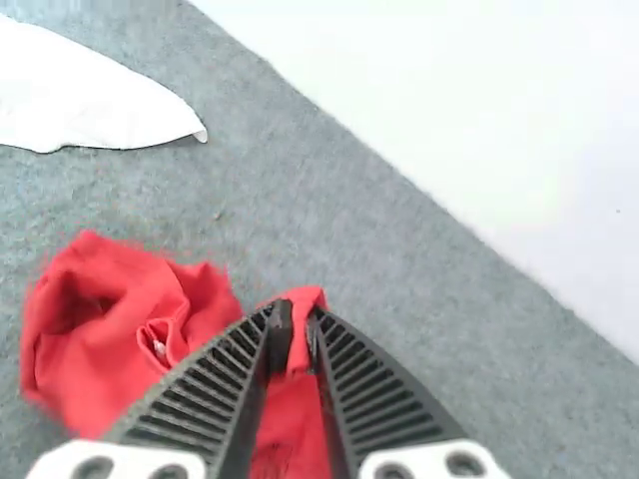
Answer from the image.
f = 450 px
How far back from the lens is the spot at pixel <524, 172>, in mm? about 464 mm
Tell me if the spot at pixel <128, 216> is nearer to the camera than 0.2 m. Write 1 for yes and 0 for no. 0
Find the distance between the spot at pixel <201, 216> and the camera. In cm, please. about 43.1 cm
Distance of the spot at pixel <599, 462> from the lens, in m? about 0.438 m
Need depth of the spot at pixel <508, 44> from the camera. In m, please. about 0.409 m
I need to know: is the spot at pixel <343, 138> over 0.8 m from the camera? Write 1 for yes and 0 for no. 0
